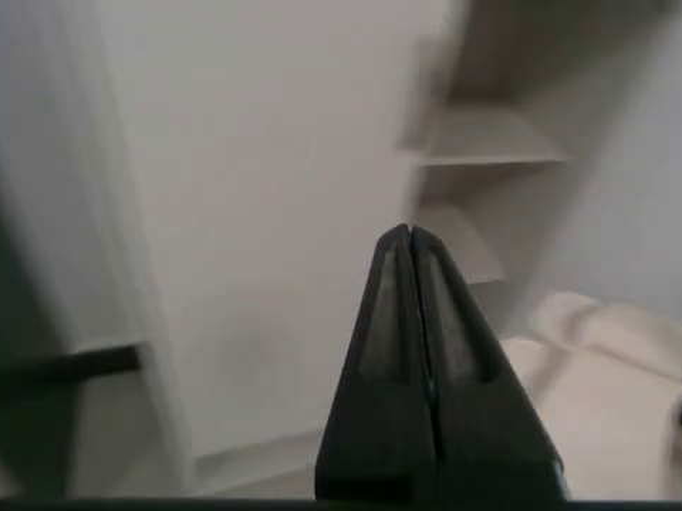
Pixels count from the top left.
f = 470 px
Need depth of the point at column 120, row 165 from the camera. I need it in inches.
12 inches
What depth would a depth sensor at the camera report for the point at column 76, row 294? I need it in inches.
26 inches
i need the depth for the point at column 189, row 415
I need it in inches.
19 inches
How far away from the viewer does the point at column 351, row 71 sit? I need it in inches.
13 inches
Distance from camera to the point at column 215, row 379: does it exceed 25 inches? Answer yes or no.
No
I want to know how far the point at column 264, row 70 is from the camera. I need it in inches.
12 inches
Can you measure the point at column 264, row 70 to the point at column 76, row 294? I need it in inches.
19 inches
